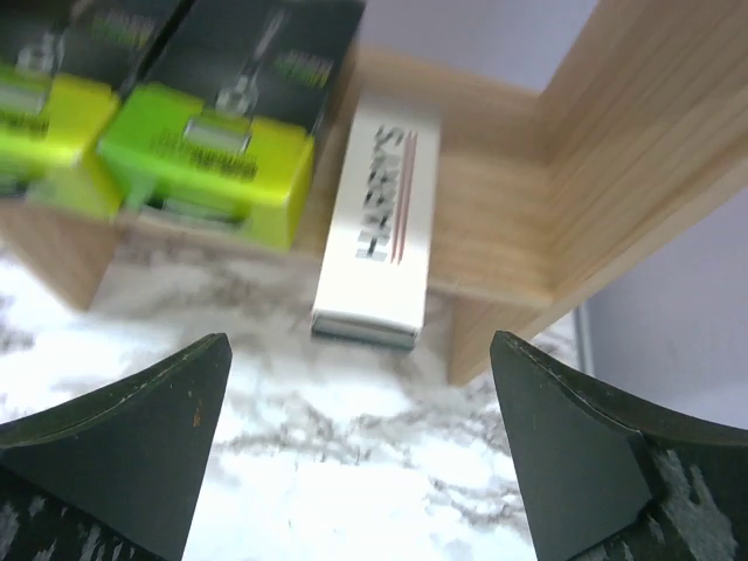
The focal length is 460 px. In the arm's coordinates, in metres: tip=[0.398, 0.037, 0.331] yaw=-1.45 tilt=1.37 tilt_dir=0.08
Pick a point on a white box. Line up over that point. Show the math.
White box: at (369, 300)
Going straight down, the gripper lands at: (307, 463)
Error right in the picture ≈ 0.016 m
Error up in the picture ≈ 0.048 m
Picture right, in the arm's axes = (cos(yaw), sin(yaw)) = (cos(-1.45), sin(-1.45)) = (0.121, -0.993)
Picture up, in the arm's axes = (-sin(yaw), cos(yaw)) = (0.993, 0.121)
Move = error right × picture right + error up × picture up = 0.016 × (0.121, -0.993) + 0.048 × (0.993, 0.121) = (0.050, -0.010) m
Goal = tip + move = (0.398, 0.037) + (0.050, -0.010) = (0.448, 0.027) m
Length of the move = √(0.050² + (-0.010)²) = 0.051 m
Already lined up (within 0.02 m)? 0.051 ≥ 0.02, so no
